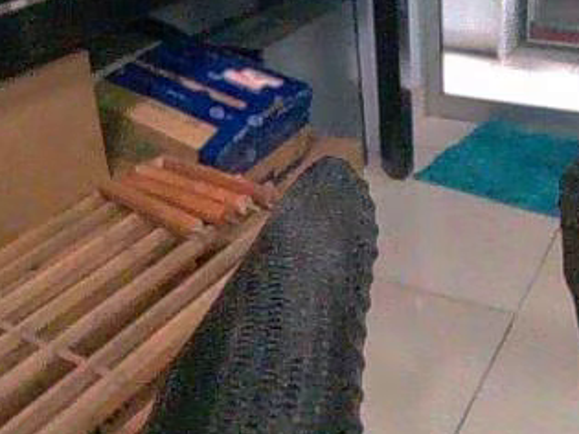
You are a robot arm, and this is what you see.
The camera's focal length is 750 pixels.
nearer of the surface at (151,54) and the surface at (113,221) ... The surface at (113,221)
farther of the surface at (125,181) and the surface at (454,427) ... The surface at (454,427)
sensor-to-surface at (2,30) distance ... 794 millimetres
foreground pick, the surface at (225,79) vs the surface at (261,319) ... The surface at (261,319)
